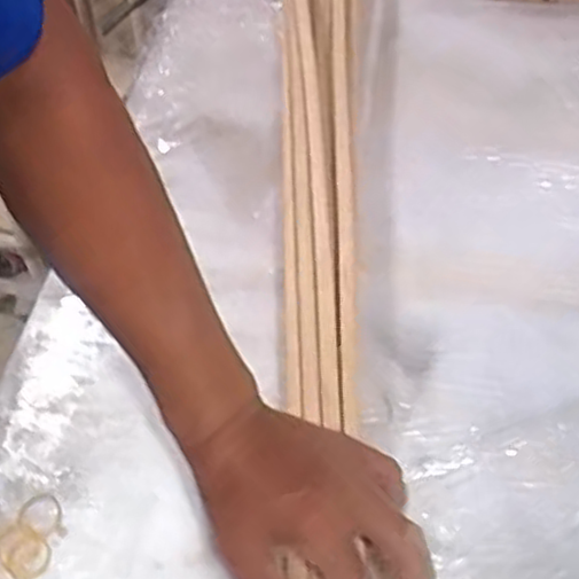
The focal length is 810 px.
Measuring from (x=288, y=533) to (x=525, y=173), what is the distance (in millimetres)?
434

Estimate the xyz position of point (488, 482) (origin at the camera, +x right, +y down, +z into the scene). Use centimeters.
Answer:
(14.0, 13.4, 56.4)

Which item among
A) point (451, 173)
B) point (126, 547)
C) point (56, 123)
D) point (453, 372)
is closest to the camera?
point (56, 123)

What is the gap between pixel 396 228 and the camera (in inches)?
27.92

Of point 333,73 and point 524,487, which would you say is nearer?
point 524,487

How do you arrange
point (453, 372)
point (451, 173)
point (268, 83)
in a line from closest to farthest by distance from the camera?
point (453, 372) → point (451, 173) → point (268, 83)

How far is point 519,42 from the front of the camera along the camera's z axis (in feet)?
2.93

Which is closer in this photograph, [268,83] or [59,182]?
[59,182]

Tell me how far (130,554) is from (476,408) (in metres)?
0.27

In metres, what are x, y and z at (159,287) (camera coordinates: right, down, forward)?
(-0.076, -0.002, 0.478)

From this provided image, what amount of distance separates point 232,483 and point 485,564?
0.18 metres

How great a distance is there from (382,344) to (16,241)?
3.514 ft

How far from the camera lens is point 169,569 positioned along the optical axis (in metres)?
0.53

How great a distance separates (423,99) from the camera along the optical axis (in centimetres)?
79.8

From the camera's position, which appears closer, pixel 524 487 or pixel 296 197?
pixel 524 487

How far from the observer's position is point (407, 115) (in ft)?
2.54

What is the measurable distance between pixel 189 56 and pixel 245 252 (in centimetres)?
29.6

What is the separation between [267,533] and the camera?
0.47 meters

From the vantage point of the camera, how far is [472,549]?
533 mm

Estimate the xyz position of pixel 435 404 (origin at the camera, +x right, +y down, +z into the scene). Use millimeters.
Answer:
(109, 86, 604)

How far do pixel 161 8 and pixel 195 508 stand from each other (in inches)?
25.76

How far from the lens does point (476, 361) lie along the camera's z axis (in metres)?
0.63

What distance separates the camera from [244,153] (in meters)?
0.80
